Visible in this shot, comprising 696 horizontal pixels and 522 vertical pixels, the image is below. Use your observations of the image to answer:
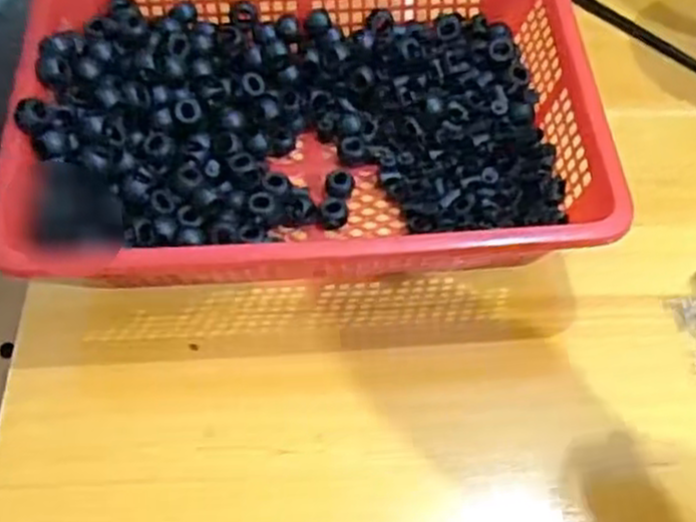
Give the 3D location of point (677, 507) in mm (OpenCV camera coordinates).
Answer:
(157, 117, 370)

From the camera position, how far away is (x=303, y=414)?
39.0cm

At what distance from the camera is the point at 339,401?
393 millimetres

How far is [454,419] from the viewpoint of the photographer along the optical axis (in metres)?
0.389

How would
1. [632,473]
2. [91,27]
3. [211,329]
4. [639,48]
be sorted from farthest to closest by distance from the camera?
[639,48], [91,27], [211,329], [632,473]

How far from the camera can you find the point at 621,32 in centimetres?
54.3

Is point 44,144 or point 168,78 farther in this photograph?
point 168,78

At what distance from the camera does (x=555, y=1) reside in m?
0.451

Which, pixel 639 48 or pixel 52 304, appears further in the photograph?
pixel 639 48

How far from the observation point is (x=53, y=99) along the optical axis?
428mm

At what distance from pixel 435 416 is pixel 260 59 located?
240mm

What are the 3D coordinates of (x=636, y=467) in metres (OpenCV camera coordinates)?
(0.140, 0.101, 0.380)

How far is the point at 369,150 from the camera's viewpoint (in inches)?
18.76

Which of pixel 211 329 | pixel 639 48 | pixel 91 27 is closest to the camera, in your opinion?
pixel 211 329

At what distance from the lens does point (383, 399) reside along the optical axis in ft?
1.289

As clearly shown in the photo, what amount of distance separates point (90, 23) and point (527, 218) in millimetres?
272

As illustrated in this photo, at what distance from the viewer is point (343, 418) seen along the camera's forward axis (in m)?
0.387

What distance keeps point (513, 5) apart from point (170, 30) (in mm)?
206

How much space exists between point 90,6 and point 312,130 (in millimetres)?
146

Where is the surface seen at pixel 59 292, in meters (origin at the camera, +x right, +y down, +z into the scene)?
(-0.156, 0.017, 0.436)

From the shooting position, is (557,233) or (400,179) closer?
(557,233)

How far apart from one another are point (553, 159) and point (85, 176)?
0.802 ft

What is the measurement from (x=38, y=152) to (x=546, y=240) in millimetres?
253
